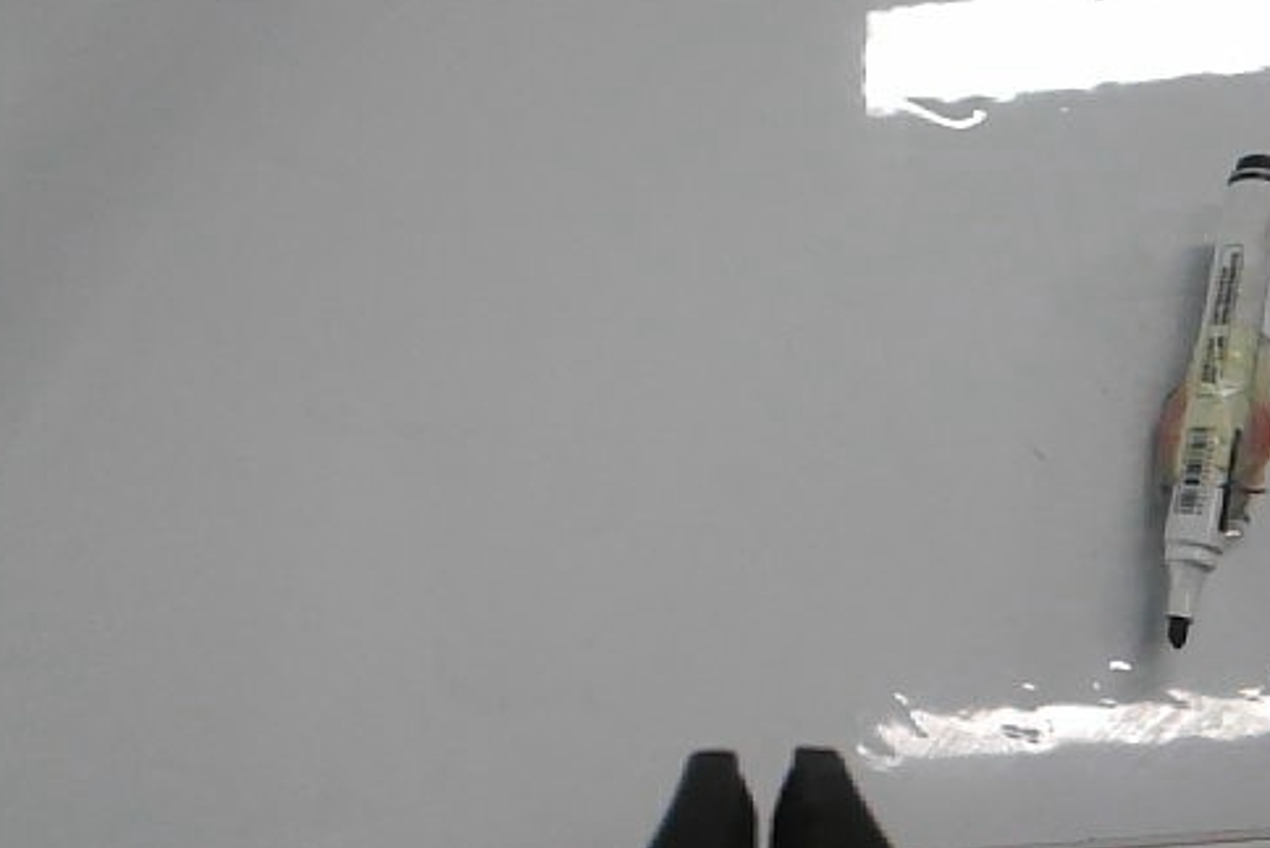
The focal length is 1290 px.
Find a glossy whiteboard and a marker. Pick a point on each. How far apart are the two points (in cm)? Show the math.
Glossy whiteboard: pixel (489, 384), depth ≈ 37.1 cm
Marker: pixel (1218, 416), depth ≈ 33.9 cm
Offset across the image ≈ 19.8 cm
Depth offset = 37.1 − 33.9 = 3.2 cm
Distance = √(offset across the image² + depth offset²) = √(19.8² + 3.2²) = 20.1 cm
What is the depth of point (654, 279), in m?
0.379
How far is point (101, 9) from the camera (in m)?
0.414
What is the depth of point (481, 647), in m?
0.348
